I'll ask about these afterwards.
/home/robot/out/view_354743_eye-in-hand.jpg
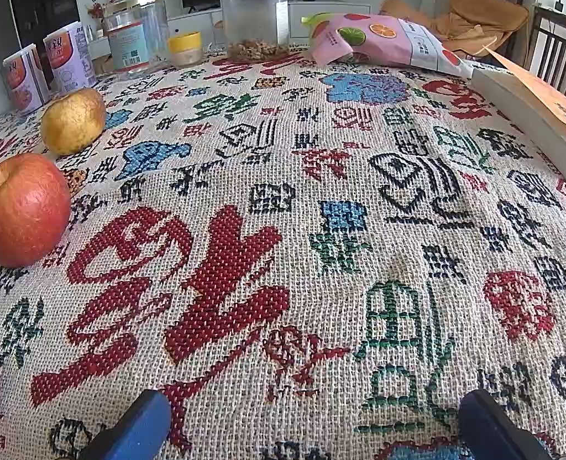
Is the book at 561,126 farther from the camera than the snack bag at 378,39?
no
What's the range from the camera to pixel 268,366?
about 113 mm
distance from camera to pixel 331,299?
about 132 mm
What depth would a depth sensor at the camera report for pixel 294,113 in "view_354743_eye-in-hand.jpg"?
about 261 mm
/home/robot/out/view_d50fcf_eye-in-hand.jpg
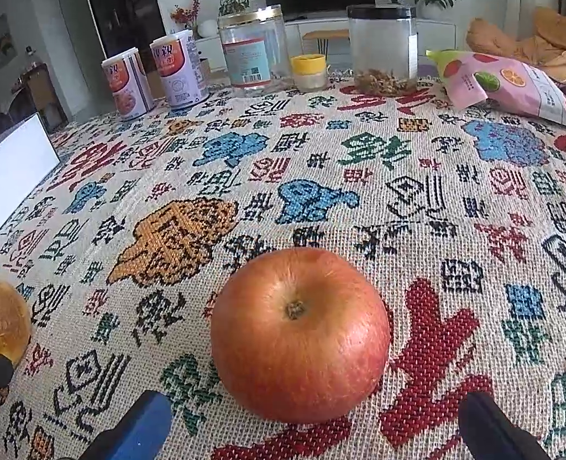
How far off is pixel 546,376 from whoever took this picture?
about 110 mm
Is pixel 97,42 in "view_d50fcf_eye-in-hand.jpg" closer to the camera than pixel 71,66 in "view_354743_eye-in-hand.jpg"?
no
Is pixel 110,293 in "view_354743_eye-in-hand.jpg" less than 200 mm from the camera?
yes
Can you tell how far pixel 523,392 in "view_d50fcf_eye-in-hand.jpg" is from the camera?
about 108 mm
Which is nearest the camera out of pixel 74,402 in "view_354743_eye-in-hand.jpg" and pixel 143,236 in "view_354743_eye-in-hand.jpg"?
pixel 74,402 in "view_354743_eye-in-hand.jpg"
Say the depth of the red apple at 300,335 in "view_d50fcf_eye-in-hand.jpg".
about 100 mm
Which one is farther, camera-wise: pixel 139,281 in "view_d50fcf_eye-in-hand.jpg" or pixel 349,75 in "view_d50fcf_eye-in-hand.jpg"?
pixel 349,75 in "view_d50fcf_eye-in-hand.jpg"
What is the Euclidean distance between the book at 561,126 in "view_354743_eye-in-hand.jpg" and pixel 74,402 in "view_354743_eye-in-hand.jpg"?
about 366 mm
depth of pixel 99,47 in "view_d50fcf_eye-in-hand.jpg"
about 3399 mm
